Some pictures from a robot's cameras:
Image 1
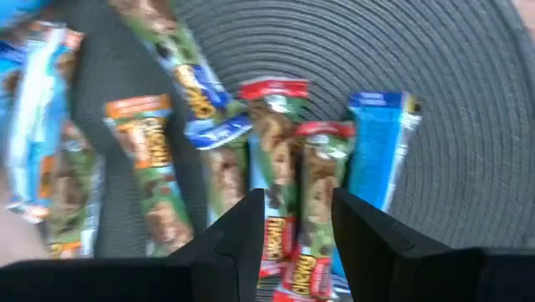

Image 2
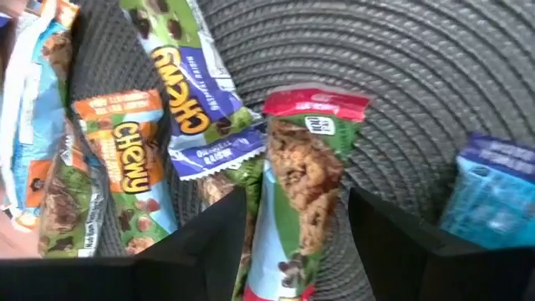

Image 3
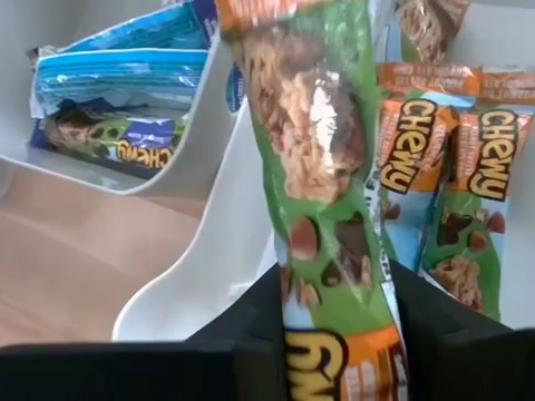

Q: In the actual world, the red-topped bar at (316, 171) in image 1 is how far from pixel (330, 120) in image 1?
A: 4.1 cm
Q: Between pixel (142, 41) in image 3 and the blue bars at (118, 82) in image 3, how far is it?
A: 2.6 cm
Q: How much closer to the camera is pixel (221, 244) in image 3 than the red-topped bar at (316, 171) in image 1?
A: 2.4 cm
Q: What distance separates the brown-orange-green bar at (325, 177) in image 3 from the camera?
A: 6.0 cm
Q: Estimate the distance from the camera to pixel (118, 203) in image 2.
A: 13.3 cm
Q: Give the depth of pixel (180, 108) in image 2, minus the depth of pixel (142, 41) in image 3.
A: -10.0 cm
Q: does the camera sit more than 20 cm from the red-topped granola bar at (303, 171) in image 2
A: no
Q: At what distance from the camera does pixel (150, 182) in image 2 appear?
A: 13.4 cm
